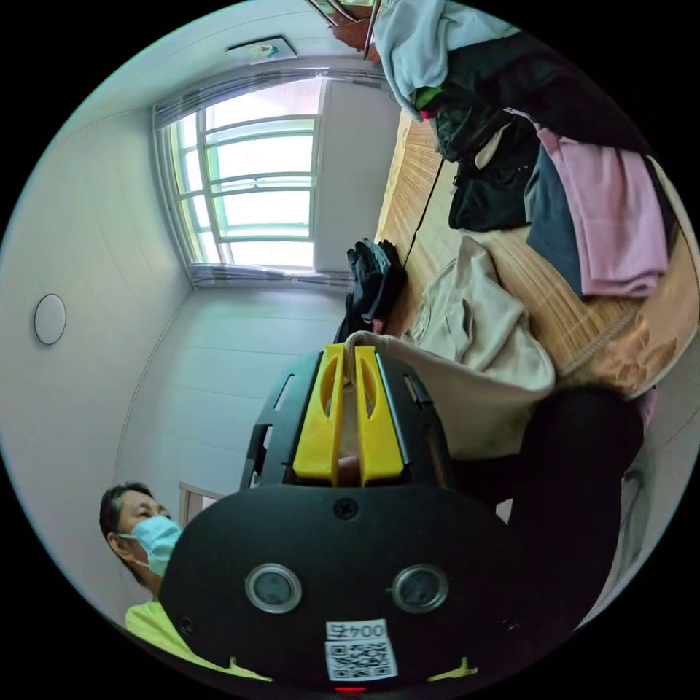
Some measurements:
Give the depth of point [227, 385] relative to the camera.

1.635 m

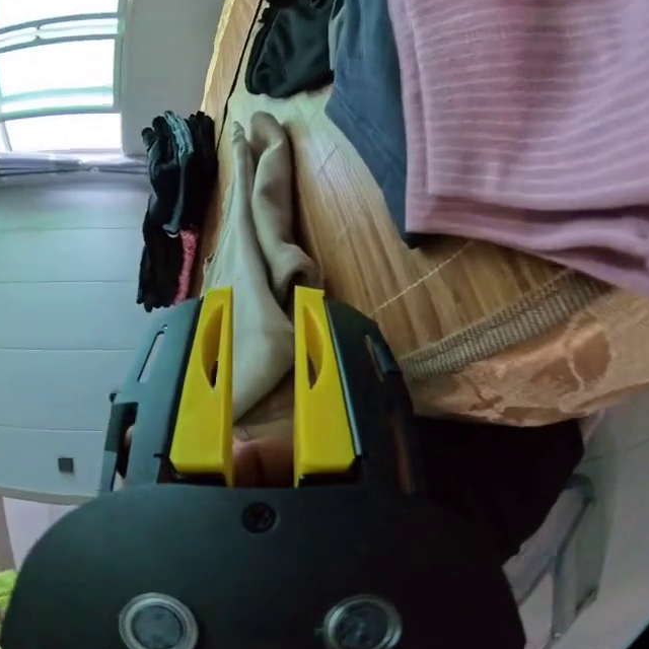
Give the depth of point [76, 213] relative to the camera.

1.408 m

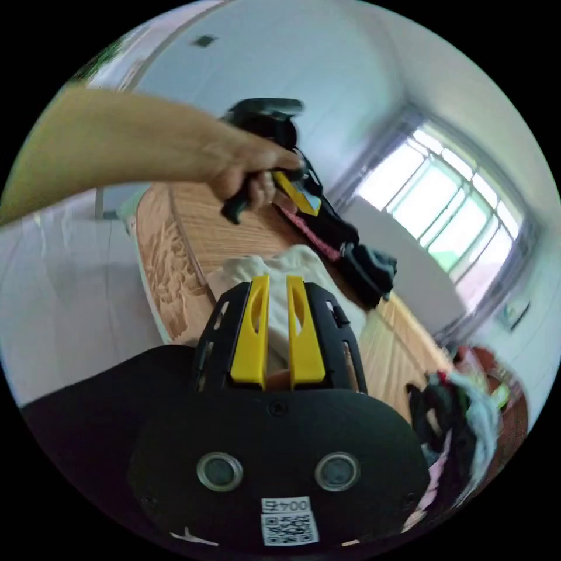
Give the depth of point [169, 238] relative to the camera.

0.327 m

